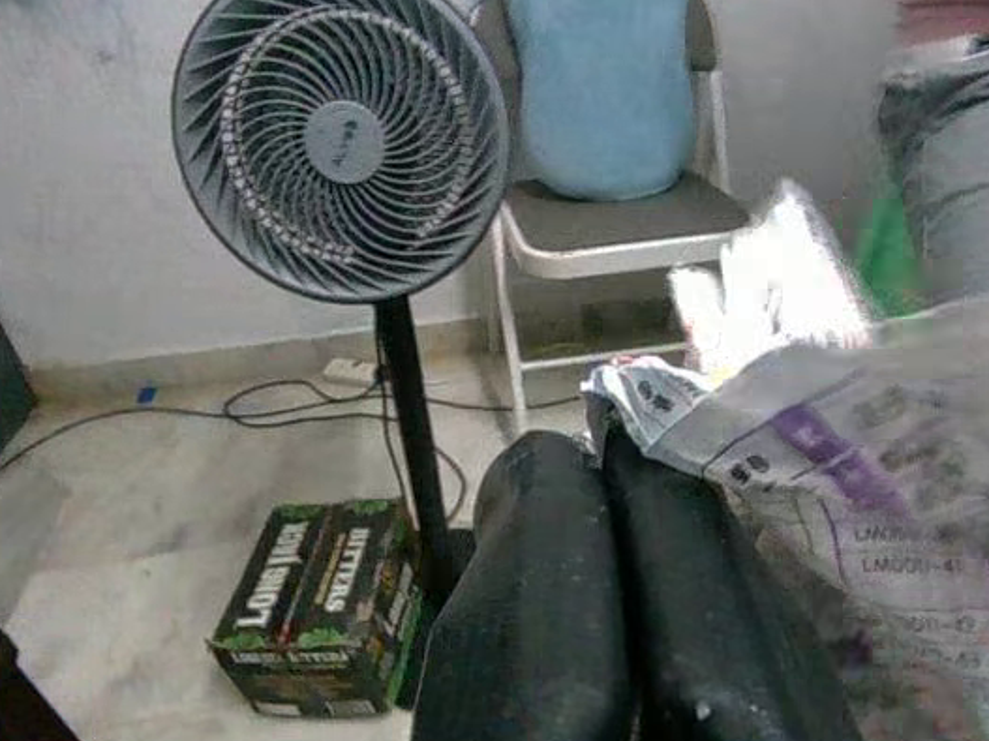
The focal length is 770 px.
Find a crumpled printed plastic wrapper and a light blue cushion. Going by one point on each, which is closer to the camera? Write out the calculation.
Crumpled printed plastic wrapper: pixel (881, 486), depth ≈ 8.4 cm
Light blue cushion: pixel (599, 72), depth ≈ 114.2 cm
Comparison: 8.4 < 114.2
Answer: crumpled printed plastic wrapper
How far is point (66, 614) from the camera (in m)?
1.060
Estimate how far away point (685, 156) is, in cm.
121.4
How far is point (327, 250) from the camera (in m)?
0.607
